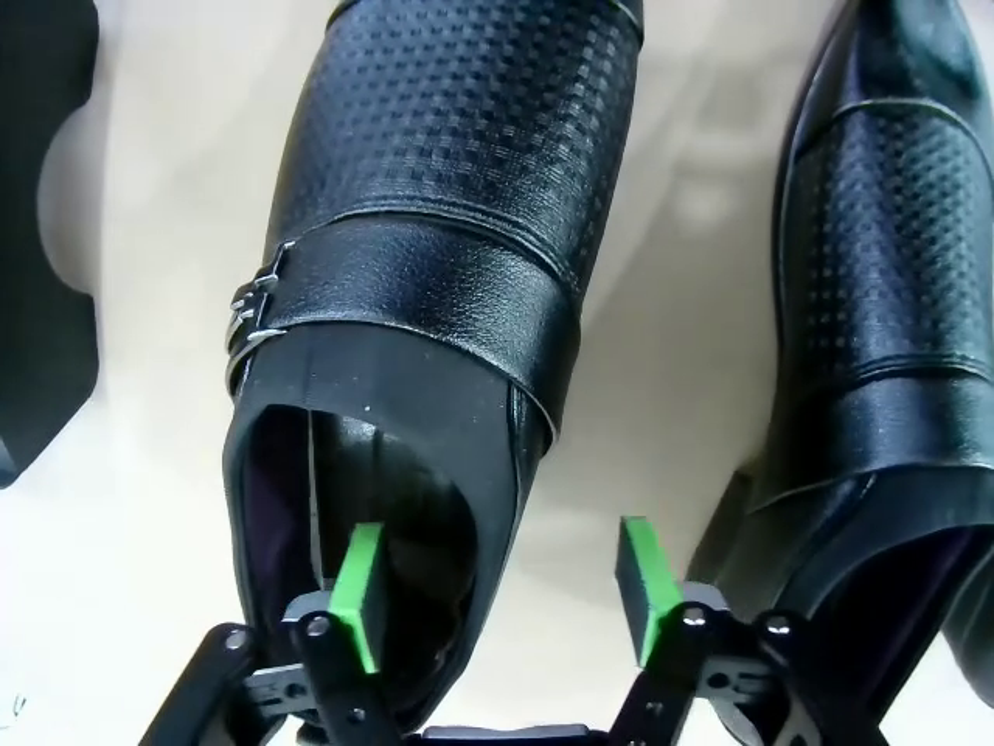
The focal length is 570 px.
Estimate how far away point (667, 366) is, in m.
0.186
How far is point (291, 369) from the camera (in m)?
0.100
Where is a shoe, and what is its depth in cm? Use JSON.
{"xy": [406, 333], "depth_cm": 10.0}
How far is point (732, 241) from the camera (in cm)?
17.0
